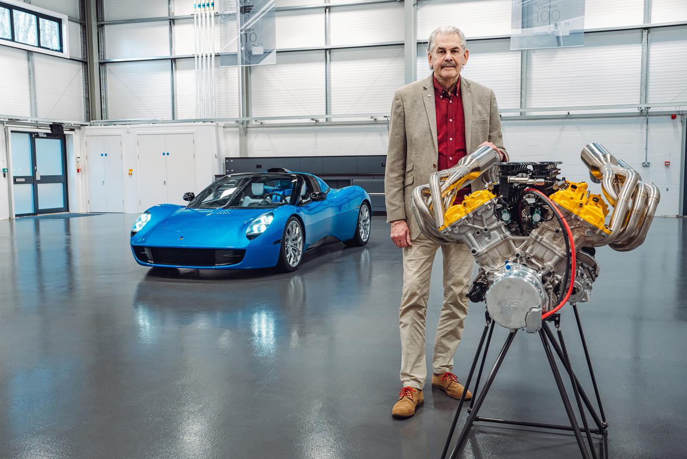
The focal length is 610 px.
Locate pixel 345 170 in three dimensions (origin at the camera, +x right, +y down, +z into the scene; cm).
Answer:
(6, -144, 1487)

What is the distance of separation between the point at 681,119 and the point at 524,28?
4.12 meters

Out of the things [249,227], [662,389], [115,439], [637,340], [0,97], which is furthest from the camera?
[0,97]

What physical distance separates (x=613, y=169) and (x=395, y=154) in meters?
0.96

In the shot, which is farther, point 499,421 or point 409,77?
point 409,77

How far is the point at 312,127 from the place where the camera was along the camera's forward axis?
15.8 m

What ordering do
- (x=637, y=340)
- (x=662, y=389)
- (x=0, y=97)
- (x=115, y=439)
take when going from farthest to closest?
1. (x=0, y=97)
2. (x=637, y=340)
3. (x=662, y=389)
4. (x=115, y=439)

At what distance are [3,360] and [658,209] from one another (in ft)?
46.2

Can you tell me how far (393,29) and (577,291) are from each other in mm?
14068

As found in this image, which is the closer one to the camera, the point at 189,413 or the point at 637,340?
the point at 189,413

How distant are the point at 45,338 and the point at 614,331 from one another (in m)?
3.61

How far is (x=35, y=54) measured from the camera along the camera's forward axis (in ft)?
50.7

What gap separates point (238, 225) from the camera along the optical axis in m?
5.96

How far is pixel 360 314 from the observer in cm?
447

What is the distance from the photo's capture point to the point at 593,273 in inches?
84.3

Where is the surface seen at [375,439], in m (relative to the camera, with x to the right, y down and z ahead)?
(0.12, 0.81, 2.36)

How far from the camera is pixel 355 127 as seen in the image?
50.9ft

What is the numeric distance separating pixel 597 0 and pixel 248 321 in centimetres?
1300

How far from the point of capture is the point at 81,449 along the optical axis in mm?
2310

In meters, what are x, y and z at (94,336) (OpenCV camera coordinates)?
(-1.60, 0.69, 3.93)

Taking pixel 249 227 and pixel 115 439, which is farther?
pixel 249 227

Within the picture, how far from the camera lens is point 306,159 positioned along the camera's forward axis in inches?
600

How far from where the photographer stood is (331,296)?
16.8 ft
